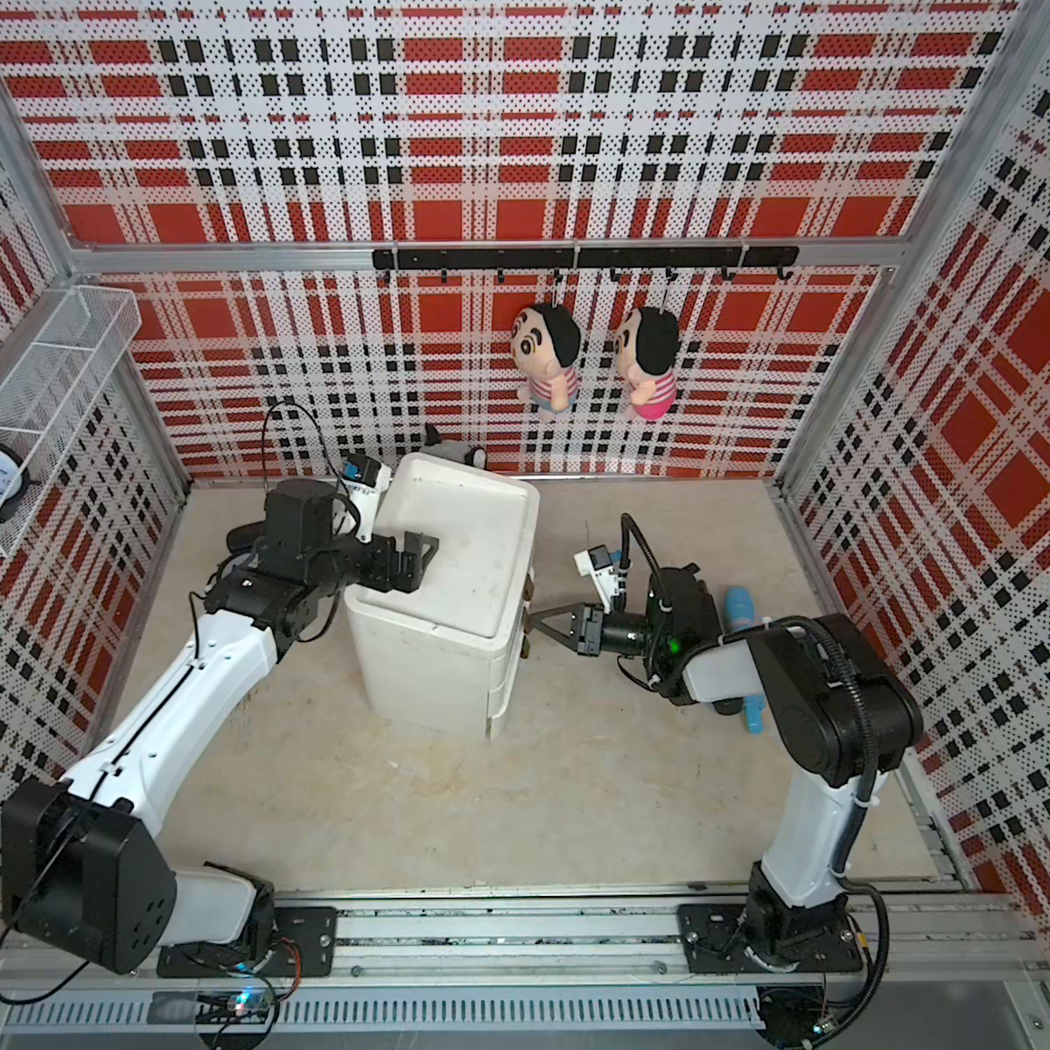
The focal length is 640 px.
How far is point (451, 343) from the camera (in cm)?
105.8
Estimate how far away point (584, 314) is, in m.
1.02
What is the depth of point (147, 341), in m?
1.04
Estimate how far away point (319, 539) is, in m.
0.62
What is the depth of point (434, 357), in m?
1.08
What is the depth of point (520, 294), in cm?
99.0
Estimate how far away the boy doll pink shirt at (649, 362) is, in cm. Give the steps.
Edge pixels: (649, 305), (649, 420)
True span: about 17.2 cm
Apparent span = 420 - 305 = 115 px
Depth = focal length * true span / apparent span = 640 * 17.2 / 115 = 95.7 cm
